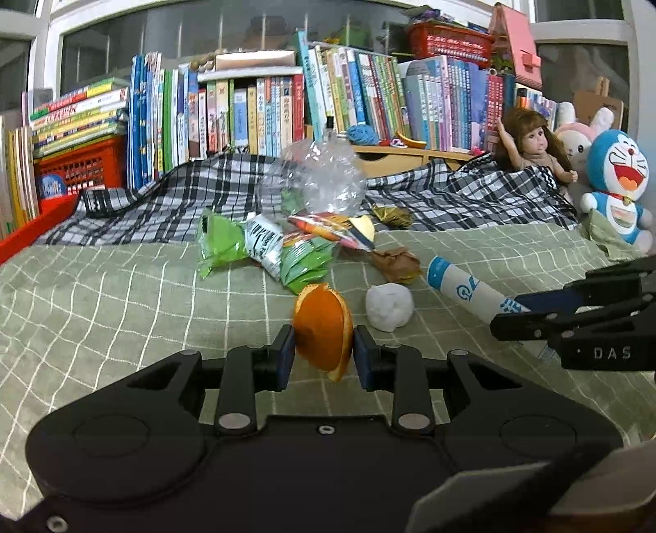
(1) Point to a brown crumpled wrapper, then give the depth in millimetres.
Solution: (396, 263), 273 mm
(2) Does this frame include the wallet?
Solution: nope
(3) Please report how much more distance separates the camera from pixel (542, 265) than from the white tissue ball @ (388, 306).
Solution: The range offset of pixel (542, 265) beyond the white tissue ball @ (388, 306) is 95 mm.
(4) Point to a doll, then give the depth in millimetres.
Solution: (529, 148), 523 mm
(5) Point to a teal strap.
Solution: There isn't a teal strap in this view.
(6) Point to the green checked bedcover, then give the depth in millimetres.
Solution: (123, 295), 220 mm
